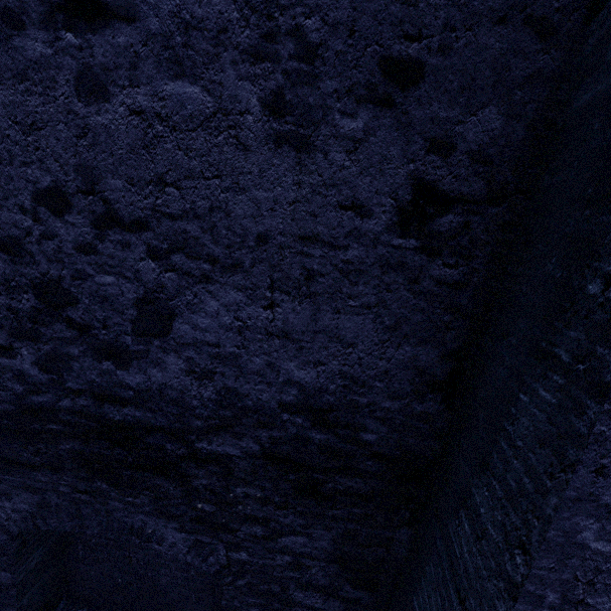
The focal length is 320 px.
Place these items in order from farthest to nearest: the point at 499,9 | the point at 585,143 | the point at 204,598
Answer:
the point at 204,598 → the point at 499,9 → the point at 585,143

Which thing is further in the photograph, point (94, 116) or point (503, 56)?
point (94, 116)

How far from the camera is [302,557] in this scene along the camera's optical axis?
2042 millimetres

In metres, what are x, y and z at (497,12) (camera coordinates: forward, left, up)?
(1.31, -0.79, 1.19)

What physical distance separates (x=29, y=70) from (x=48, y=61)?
0.10m

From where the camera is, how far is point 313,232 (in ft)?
5.12

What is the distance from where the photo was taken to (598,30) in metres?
1.22

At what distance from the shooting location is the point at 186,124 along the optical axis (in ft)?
4.85

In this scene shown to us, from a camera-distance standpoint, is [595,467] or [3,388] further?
[3,388]

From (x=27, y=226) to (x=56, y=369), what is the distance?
77 centimetres

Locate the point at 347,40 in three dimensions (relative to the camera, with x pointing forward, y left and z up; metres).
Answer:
(1.37, -0.18, 1.11)

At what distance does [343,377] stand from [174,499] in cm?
132

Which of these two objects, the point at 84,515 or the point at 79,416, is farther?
the point at 84,515

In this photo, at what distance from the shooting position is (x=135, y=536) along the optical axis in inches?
81.6

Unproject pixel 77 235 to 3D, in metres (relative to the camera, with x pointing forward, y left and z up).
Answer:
(1.63, 1.14, 0.35)

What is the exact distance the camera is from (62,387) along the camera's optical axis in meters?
1.84

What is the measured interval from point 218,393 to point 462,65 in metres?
1.94

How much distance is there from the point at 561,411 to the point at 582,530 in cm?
36

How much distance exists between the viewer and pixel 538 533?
103 centimetres

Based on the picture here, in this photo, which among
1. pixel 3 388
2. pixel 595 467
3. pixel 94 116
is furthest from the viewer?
pixel 3 388

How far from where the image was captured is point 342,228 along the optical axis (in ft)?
5.08

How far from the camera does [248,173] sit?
1.51 metres

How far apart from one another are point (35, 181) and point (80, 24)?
28.0 inches
